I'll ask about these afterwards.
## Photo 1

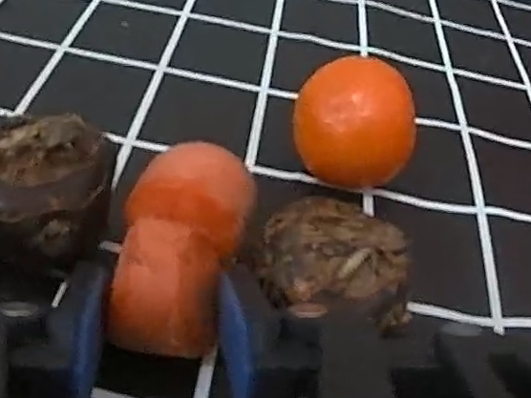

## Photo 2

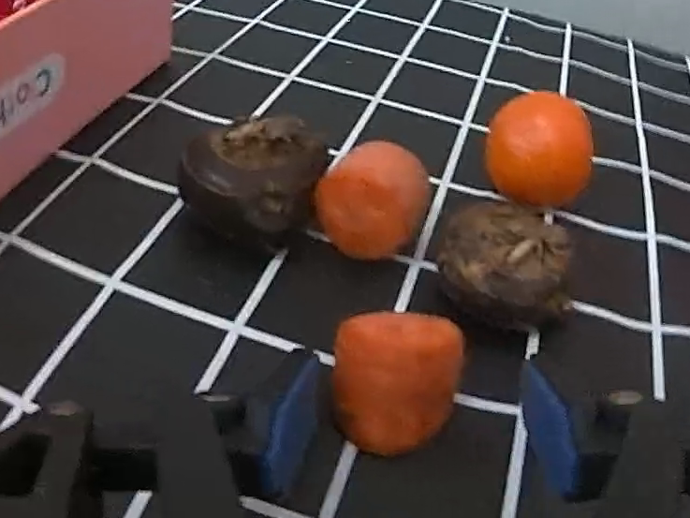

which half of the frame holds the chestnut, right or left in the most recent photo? Right.
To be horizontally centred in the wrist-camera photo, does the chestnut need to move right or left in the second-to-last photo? Right.
